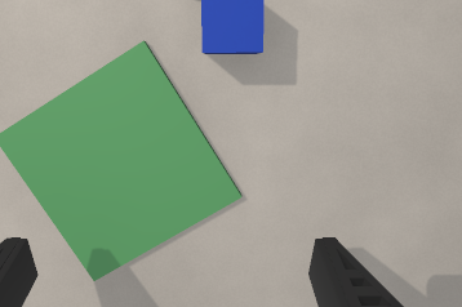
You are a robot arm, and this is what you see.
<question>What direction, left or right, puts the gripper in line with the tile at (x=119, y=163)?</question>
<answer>left</answer>
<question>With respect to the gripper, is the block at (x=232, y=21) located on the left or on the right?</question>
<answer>right</answer>
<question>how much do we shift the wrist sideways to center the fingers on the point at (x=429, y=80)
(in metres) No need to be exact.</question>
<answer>0.09 metres to the right</answer>
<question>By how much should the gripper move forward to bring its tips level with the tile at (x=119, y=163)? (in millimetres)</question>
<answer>about 28 millimetres</answer>
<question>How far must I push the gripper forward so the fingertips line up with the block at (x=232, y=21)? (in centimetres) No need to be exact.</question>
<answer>about 3 centimetres</answer>
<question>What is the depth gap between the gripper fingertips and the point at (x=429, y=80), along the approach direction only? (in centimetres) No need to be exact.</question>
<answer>about 4 centimetres</answer>
